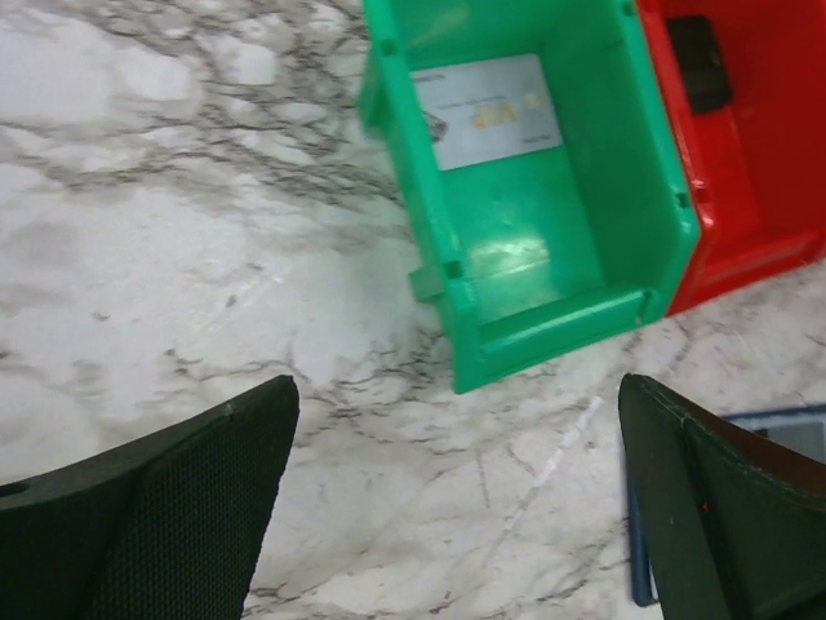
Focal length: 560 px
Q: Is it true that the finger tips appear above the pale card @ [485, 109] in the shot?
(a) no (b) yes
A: a
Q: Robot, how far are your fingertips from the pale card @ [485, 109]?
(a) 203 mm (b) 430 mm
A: a
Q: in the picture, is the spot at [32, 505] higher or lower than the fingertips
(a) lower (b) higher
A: a
